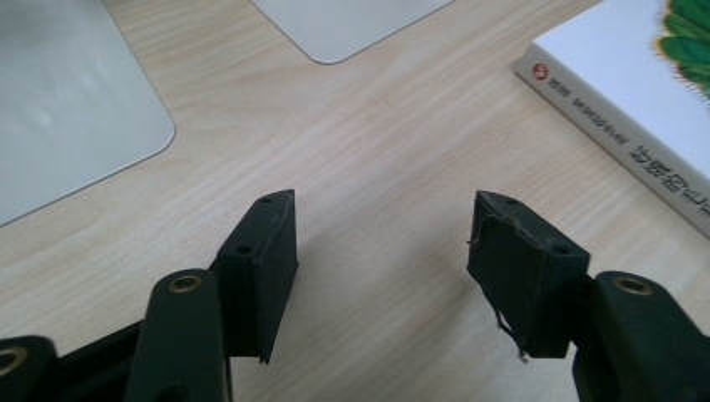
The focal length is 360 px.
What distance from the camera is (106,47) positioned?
0.146m

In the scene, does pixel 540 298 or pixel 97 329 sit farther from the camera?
pixel 97 329

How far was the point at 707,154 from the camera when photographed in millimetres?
118

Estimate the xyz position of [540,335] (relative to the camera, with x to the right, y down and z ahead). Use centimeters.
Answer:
(3.7, 2.7, 7.1)

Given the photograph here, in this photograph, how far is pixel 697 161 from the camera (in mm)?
116

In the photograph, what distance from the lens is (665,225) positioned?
0.125m

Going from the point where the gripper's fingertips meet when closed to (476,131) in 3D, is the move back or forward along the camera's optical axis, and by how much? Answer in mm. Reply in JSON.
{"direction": "forward", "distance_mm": 24}

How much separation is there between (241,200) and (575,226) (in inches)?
4.42

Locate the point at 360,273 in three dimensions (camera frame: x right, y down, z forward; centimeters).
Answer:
(0.2, 2.2, 11.2)

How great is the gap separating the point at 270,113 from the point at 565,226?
112mm

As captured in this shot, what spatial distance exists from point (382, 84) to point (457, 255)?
74 mm

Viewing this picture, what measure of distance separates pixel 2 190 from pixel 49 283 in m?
0.039

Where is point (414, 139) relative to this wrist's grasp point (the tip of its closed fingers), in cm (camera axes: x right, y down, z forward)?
(1.2, -3.0, 2.1)

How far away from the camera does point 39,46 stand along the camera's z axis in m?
0.144

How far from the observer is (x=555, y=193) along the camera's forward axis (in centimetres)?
12.8

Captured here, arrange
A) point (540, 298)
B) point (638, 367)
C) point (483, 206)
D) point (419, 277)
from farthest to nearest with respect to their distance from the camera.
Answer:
1. point (419, 277)
2. point (483, 206)
3. point (540, 298)
4. point (638, 367)

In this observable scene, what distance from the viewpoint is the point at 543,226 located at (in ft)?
0.250

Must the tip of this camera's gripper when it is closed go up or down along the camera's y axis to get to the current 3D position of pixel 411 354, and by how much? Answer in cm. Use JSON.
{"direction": "down", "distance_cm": 3.6}

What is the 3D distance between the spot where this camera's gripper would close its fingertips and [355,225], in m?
0.011

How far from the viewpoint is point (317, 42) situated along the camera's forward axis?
0.504 ft

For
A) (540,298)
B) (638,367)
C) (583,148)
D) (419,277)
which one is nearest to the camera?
(638,367)

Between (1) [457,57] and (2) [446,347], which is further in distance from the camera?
(1) [457,57]

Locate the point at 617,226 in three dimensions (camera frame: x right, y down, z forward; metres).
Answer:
(0.090, 0.009, 0.123)

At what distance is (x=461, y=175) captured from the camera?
0.129 meters
